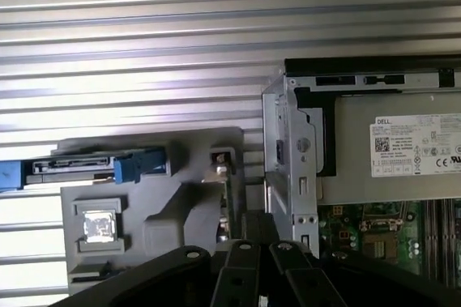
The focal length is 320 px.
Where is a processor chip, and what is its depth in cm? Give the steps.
Position in the image: (99, 222)
Edges: (83, 226), (115, 226)
Span in the image = 115 - 83 = 32 px
Physical span ≈ 3.6 cm
Distance from the camera = focal length × physical span / span in the image = 320 × 3.6 / 32 = 36.0 cm
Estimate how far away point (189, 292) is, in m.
0.10
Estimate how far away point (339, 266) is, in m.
0.10
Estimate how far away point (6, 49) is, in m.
0.38
